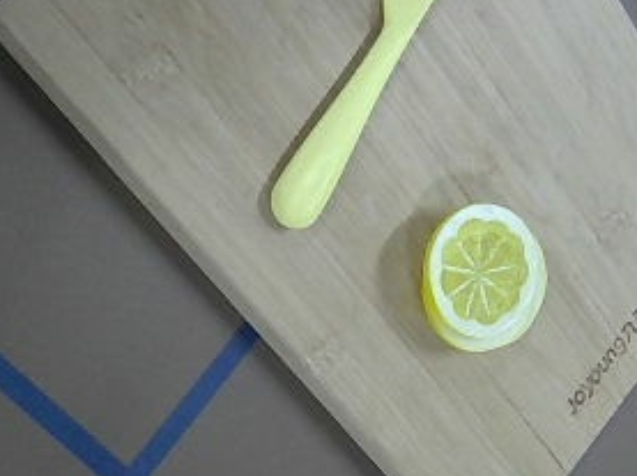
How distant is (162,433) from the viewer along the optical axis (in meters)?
0.423

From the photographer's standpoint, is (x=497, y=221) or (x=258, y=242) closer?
(x=258, y=242)

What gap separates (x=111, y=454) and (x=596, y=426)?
0.815 ft

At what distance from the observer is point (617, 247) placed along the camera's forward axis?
53.5cm

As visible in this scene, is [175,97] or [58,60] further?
[175,97]

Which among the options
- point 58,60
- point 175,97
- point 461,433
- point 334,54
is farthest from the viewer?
point 461,433

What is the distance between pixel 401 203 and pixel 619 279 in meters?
0.137

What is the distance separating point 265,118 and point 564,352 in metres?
0.193

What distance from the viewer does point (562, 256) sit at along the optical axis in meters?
0.515

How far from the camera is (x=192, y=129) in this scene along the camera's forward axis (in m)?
0.414

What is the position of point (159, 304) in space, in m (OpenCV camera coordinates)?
(-0.063, 0.026, 0.422)

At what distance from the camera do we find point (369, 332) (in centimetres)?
45.9

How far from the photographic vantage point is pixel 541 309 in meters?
0.508

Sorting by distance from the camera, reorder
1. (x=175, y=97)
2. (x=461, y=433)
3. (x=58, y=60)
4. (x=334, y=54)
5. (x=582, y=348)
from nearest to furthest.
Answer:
(x=58, y=60) < (x=175, y=97) < (x=334, y=54) < (x=461, y=433) < (x=582, y=348)

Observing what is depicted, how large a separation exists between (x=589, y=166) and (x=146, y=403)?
0.804ft

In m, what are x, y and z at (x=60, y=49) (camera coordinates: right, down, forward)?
(-0.092, -0.067, 0.386)

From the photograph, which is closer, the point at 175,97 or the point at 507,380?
the point at 175,97

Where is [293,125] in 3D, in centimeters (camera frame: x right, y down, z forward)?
(-1.0, -4.5, 43.8)

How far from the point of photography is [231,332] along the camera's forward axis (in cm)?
43.9

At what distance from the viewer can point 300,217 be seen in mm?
432

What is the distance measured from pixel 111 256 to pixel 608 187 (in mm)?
252

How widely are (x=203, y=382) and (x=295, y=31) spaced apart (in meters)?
0.147

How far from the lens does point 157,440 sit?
16.62 inches
